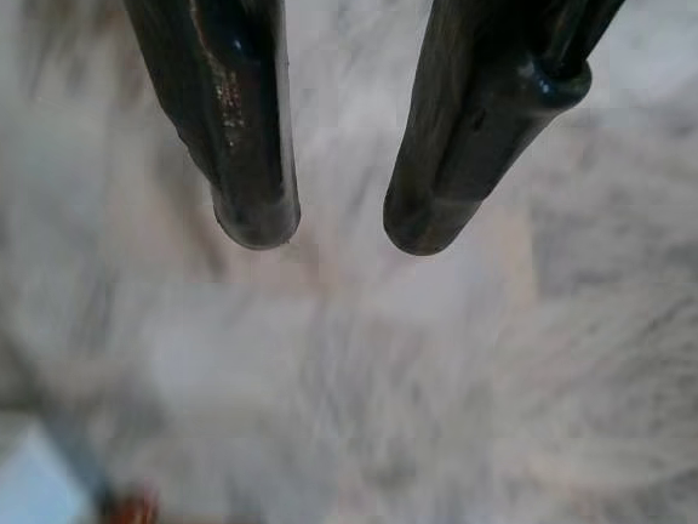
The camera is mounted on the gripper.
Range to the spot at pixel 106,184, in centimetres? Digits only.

85.2

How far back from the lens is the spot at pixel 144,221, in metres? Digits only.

0.865

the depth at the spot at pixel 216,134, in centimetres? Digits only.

6.0

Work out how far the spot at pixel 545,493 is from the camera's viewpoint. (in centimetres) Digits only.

98.5

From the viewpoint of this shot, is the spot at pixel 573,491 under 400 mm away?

no

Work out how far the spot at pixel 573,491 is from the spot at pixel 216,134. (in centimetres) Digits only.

112.9

